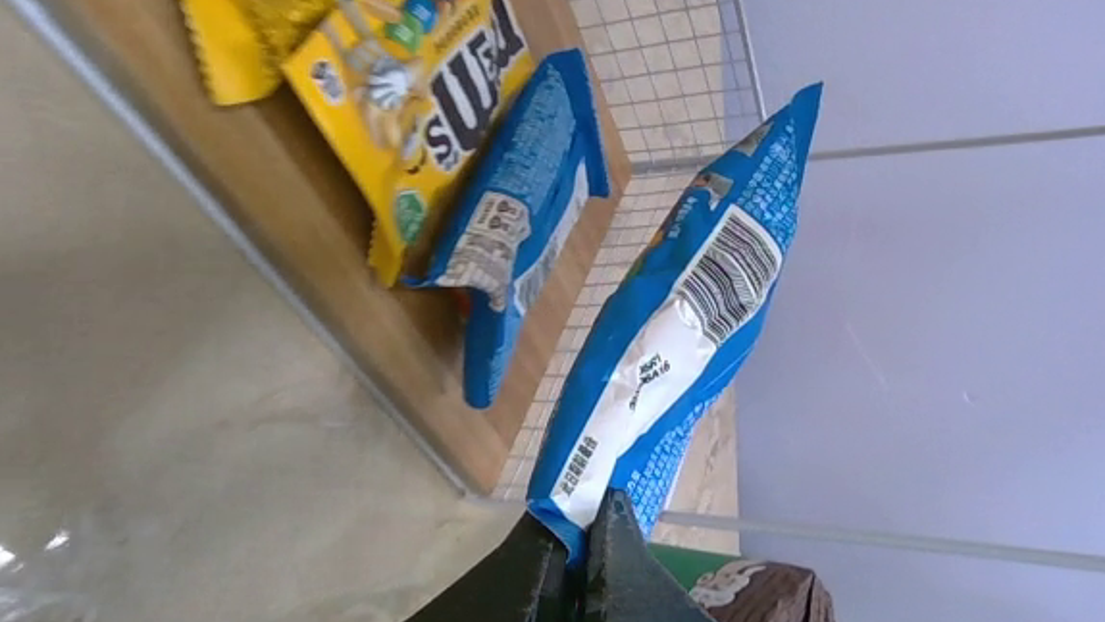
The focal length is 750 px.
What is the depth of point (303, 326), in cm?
21.1
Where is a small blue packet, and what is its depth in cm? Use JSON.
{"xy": [678, 328], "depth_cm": 14.0}
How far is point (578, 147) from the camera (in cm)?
27.8
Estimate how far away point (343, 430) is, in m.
0.226
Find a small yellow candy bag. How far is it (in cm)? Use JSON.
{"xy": [412, 68], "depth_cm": 19.6}
